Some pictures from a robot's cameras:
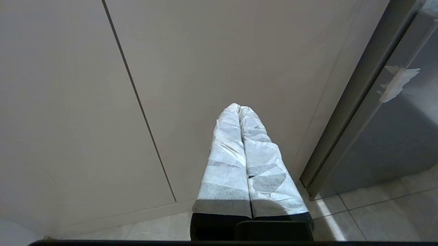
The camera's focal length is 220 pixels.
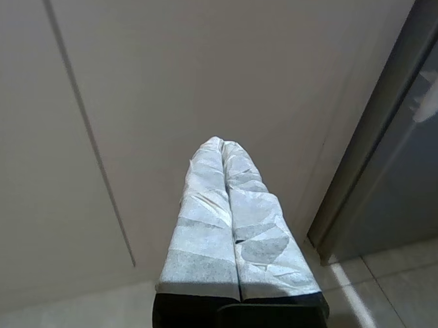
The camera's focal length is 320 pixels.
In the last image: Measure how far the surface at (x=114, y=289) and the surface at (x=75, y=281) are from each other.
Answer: 0.12 m
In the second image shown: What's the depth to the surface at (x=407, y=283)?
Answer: 0.96 m
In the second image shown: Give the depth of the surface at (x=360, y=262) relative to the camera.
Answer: 0.98 m
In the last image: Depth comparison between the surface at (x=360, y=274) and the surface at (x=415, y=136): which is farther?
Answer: the surface at (x=360, y=274)
